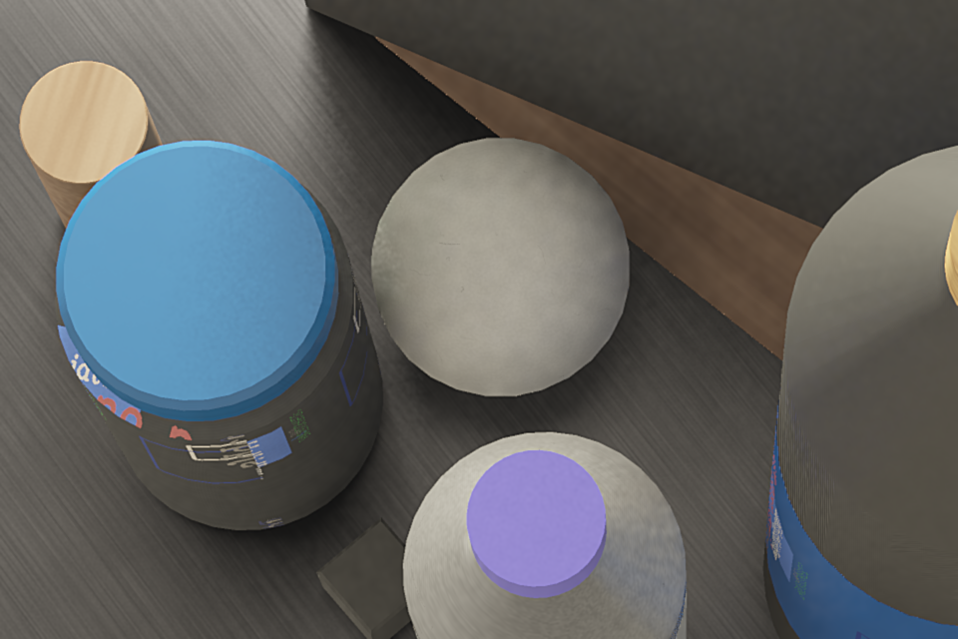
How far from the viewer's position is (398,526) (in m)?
1.082

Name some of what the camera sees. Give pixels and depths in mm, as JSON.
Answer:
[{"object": "ball", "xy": [500, 267], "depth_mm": 1031}, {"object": "jar", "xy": [221, 333], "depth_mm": 963}]

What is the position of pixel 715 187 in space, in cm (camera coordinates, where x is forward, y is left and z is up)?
(110.1, -6.3, 3.5)

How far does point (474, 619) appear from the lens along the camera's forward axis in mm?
920

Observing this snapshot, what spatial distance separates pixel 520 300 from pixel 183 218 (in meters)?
0.103

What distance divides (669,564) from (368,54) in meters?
0.233

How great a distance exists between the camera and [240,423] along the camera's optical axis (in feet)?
3.202

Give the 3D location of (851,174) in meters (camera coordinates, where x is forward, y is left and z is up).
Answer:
(1.040, -0.094, 0.037)

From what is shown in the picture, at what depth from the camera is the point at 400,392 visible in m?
1.092

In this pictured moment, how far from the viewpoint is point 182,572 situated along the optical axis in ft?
3.550

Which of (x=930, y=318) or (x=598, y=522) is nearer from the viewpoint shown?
(x=930, y=318)

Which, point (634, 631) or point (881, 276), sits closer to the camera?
point (881, 276)

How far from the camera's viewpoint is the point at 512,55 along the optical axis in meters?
1.076

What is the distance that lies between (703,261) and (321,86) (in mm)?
114

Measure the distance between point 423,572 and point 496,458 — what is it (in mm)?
31

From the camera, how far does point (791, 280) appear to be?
43.07 inches

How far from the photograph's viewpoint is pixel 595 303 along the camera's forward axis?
3.422ft

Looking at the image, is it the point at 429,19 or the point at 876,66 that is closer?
the point at 876,66
